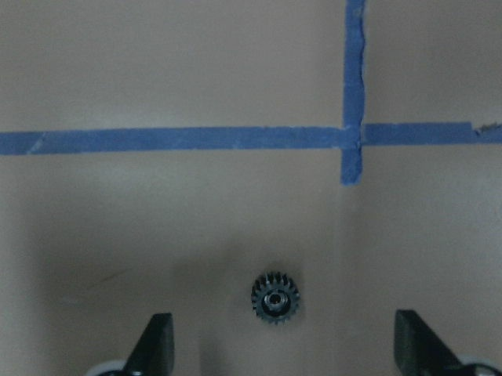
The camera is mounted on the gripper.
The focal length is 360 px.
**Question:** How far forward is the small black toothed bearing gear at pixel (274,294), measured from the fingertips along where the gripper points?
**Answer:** 0.8 centimeters

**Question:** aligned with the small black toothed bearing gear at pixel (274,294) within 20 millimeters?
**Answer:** yes

